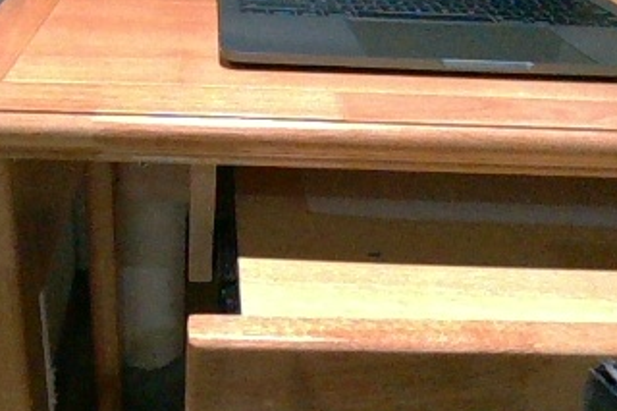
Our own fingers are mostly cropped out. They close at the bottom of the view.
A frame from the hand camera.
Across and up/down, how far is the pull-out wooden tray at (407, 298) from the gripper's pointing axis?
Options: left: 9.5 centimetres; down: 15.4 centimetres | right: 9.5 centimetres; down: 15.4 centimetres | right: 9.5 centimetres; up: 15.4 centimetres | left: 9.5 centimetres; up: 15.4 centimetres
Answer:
right: 9.5 centimetres; down: 15.4 centimetres
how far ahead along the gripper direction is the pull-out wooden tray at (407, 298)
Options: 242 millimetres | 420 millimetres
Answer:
242 millimetres
